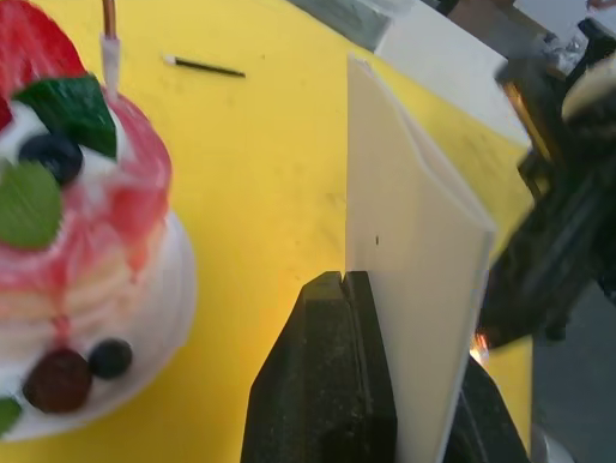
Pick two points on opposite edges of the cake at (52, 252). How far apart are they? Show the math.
Physical size ≈ 11.7 cm
Opposite edges: (52, 19), (52, 414)
Apparent size = 414 - 19 = 395 px
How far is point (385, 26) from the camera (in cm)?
40.9
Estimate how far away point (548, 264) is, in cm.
13.8
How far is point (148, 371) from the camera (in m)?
0.159
